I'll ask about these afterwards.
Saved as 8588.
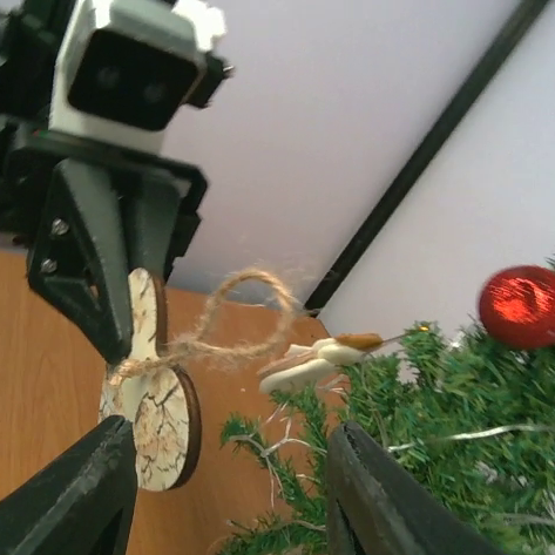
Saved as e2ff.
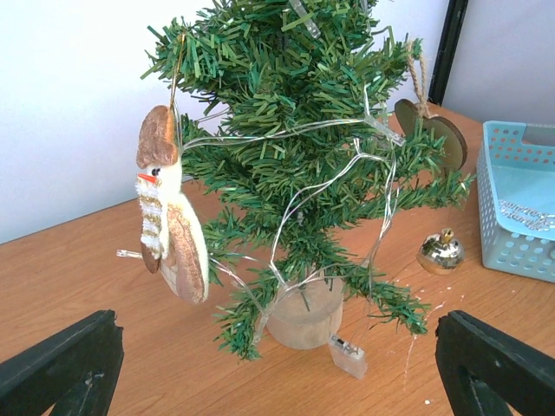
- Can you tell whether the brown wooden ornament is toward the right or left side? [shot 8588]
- Left
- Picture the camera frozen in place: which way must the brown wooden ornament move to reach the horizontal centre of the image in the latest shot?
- Left
